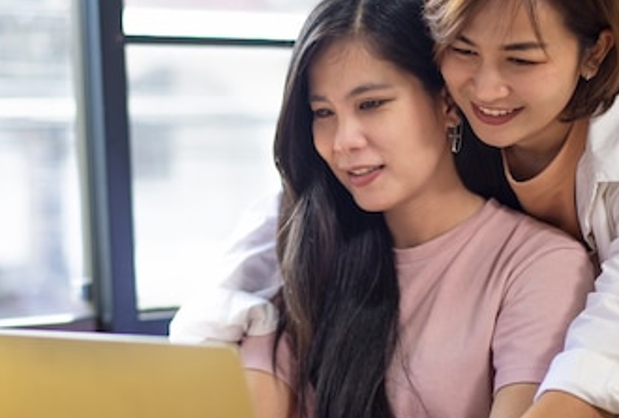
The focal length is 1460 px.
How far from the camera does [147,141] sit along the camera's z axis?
311cm

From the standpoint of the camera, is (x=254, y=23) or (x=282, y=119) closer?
(x=282, y=119)

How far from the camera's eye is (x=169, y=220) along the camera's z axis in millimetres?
3159

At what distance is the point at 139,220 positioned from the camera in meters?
3.12

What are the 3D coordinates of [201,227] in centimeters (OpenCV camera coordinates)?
(-24, 4, 322)

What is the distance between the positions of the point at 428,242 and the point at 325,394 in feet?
0.76

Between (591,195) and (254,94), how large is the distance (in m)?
1.68

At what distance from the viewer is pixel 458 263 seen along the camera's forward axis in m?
1.78

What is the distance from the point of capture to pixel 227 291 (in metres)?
1.86

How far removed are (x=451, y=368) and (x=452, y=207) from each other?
23 cm

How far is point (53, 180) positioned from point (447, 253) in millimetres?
1431

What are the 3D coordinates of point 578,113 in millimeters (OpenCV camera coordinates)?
(317, -113, 1729)

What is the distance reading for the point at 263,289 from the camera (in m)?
1.90

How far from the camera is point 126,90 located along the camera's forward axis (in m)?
3.01

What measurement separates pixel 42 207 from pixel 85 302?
0.72ft

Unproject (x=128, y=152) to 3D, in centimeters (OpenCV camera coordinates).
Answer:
(-37, -12, 300)

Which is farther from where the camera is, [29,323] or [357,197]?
[29,323]

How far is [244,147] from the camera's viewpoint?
3305 mm

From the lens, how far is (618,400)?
4.81 ft

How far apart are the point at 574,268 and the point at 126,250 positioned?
1.47 metres

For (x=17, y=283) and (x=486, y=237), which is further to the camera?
(x=17, y=283)
